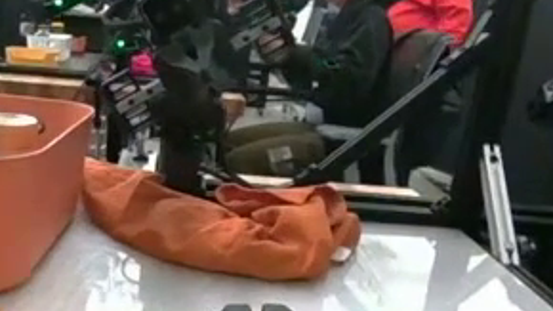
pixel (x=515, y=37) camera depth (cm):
75.1
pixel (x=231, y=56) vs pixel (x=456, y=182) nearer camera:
pixel (x=231, y=56)
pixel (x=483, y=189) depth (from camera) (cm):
77.3
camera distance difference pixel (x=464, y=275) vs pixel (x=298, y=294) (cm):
9.8
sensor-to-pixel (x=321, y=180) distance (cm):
76.9
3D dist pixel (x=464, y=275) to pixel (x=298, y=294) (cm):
19.7
